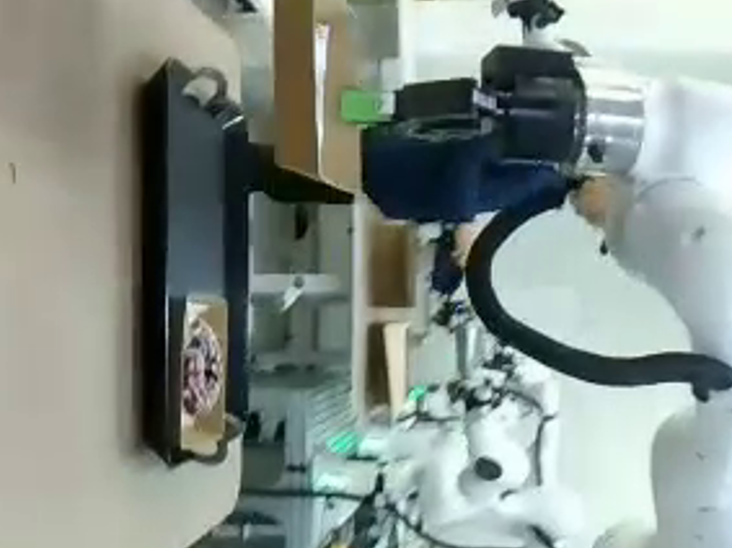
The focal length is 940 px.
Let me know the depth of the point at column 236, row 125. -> 1.10 m.
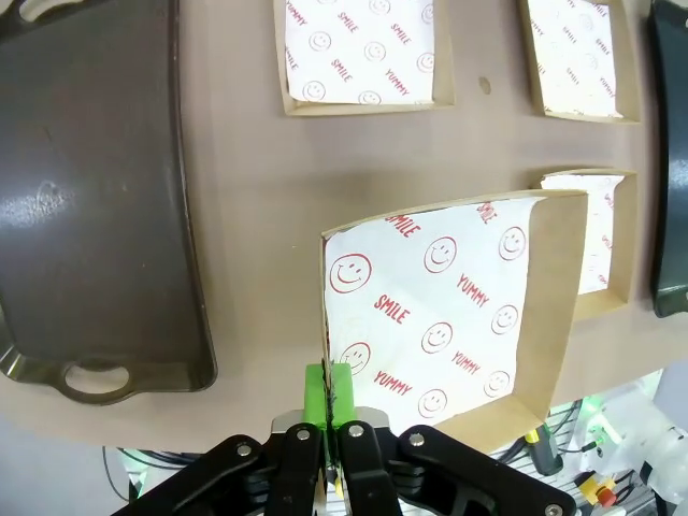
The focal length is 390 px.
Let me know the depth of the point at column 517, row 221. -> 0.17 m.
